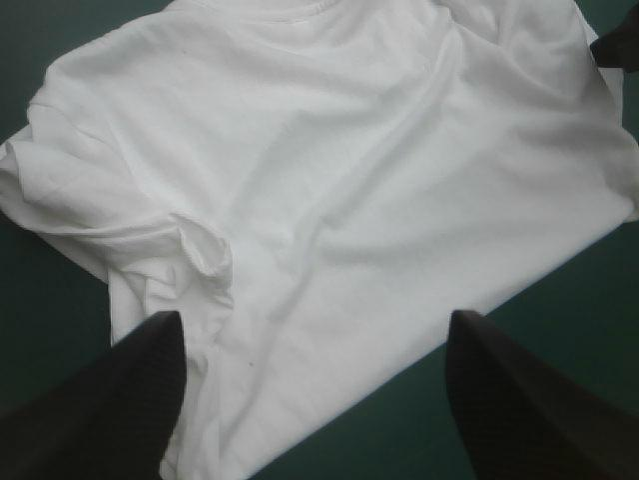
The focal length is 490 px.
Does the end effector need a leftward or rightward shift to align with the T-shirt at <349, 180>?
right

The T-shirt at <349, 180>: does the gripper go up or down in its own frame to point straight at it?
down

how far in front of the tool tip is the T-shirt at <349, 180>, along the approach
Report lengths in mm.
242

